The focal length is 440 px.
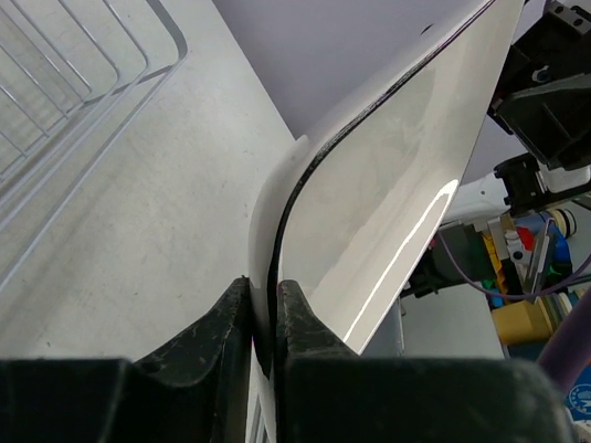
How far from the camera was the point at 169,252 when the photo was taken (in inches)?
17.18

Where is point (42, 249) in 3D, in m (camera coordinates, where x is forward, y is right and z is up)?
(0.309, -0.185, -0.020)

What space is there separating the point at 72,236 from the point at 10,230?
0.049 metres

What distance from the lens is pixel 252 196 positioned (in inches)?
25.66

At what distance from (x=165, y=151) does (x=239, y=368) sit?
439 mm

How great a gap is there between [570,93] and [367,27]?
59.4 centimetres

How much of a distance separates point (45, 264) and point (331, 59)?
0.706m

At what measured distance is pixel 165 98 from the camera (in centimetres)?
52.6

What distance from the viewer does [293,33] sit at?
838 mm

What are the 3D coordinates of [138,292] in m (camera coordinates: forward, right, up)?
(0.381, -0.140, -0.063)

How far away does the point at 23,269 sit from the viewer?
0.291 meters

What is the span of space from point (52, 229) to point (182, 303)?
0.149 meters

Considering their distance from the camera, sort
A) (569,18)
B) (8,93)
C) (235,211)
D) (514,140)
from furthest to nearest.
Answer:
1. (514,140)
2. (235,211)
3. (569,18)
4. (8,93)

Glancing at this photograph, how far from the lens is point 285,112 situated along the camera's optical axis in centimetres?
93.8

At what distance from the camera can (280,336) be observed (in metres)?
0.092

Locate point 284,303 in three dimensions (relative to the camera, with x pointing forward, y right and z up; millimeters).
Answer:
(115, -3, -22)

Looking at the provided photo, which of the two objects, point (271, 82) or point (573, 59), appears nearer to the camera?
point (573, 59)

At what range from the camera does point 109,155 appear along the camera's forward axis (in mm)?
406

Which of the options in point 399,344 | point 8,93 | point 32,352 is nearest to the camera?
point 32,352

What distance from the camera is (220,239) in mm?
531

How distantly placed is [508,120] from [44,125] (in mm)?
357

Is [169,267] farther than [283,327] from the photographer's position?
Yes

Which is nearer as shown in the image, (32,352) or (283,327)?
(283,327)
